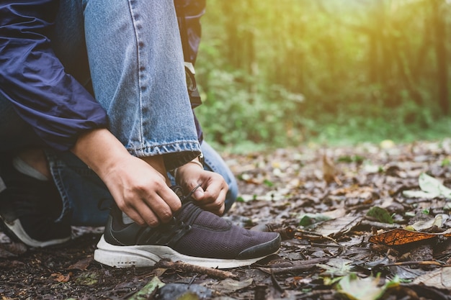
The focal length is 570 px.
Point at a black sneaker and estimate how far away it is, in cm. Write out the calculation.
Location: (183, 242)
Endpoints: (99, 242), (279, 242)
Apparent size = 279 - 99 = 180 px
Physical size ≈ 27.0 cm
Distance = focal length × physical size / apparent size = 570 × 27.0 / 180 = 85.5 cm
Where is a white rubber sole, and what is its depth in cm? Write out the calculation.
Location: (155, 255)
Endpoints: (94, 252), (266, 255)
Apparent size = √((266 - 94)² + (255 - 252)²) = 172 px
Physical size ≈ 26.2 cm
Distance = focal length × physical size / apparent size = 570 × 26.2 / 172 = 86.8 cm
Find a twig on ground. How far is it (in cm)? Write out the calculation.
Location: (195, 269)
Endpoints: (157, 262), (238, 277)
Apparent size = √((238 - 157)² + (277 - 262)²) = 82 px
Physical size ≈ 11.8 cm
Distance = focal length × physical size / apparent size = 570 × 11.8 / 82 = 82.0 cm
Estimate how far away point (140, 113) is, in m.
0.829
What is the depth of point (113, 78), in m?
0.846
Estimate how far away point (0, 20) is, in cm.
83.8
